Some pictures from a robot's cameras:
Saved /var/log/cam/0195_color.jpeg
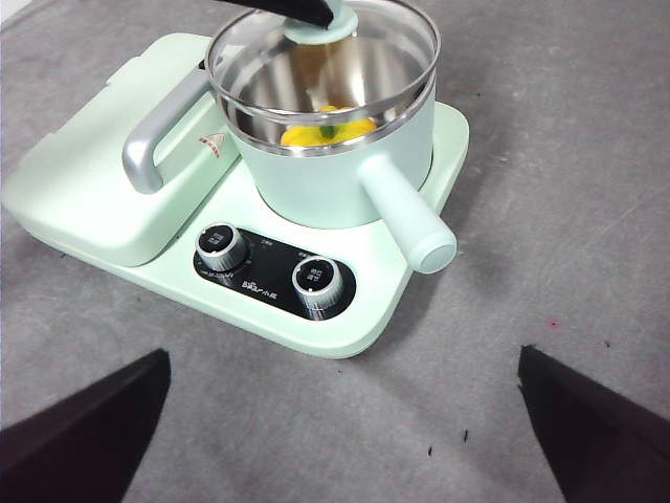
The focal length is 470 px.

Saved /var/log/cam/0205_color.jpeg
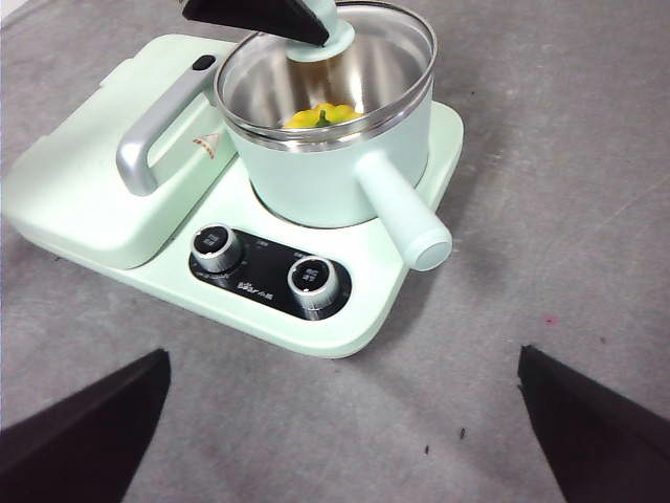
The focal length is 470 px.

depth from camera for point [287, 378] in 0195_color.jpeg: 0.359 meters
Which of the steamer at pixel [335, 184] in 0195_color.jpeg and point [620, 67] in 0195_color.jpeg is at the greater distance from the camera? Point [620, 67] in 0195_color.jpeg
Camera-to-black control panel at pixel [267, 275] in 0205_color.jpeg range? 0.347 meters
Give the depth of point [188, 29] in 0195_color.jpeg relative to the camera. 0.681 meters
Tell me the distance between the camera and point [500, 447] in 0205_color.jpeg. 0.310 meters
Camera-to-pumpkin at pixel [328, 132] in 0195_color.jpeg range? 0.298 meters
